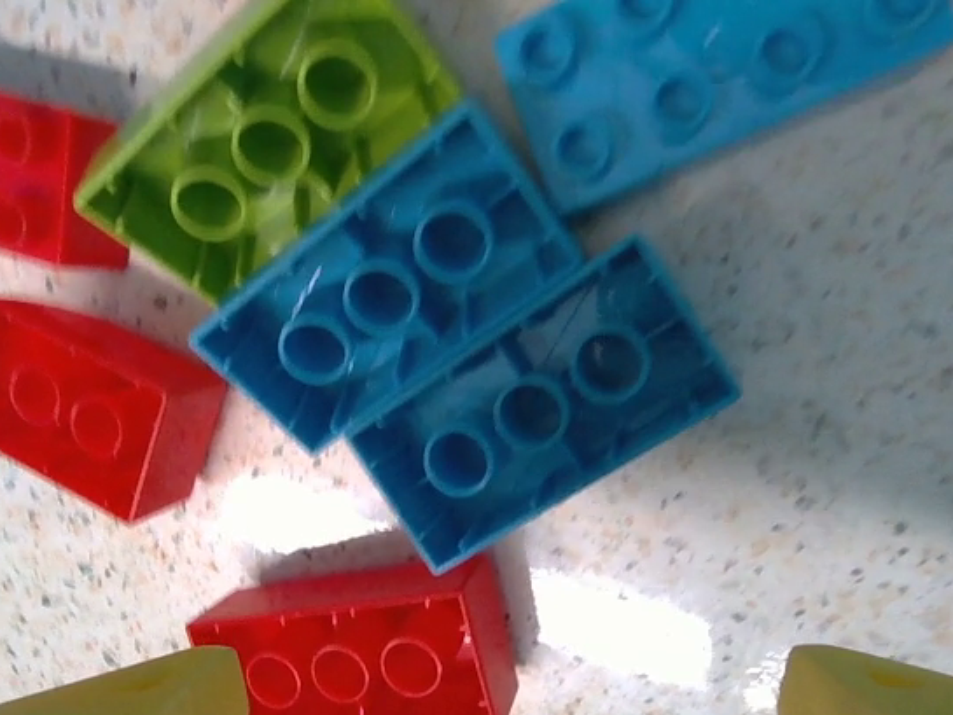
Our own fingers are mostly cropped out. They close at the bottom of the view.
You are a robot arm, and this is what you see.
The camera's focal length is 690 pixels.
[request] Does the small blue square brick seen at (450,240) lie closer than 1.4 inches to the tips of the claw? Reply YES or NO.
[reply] NO
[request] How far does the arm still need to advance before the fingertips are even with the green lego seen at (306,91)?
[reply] Roughly 5.7 centimeters.
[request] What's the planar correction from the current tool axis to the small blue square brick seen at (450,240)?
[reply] The gripper should go 1.0 centimeters left and 4.9 centimeters up.
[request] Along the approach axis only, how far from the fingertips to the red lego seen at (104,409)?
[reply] It's 6.0 centimeters.
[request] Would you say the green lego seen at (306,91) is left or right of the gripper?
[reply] left
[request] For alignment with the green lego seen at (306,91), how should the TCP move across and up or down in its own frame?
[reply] The sideways and vertical offset from the gripper's axis to the green lego seen at (306,91) is 3.4 centimeters left and 7.2 centimeters up.
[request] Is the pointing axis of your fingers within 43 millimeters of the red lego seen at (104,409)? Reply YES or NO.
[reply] NO
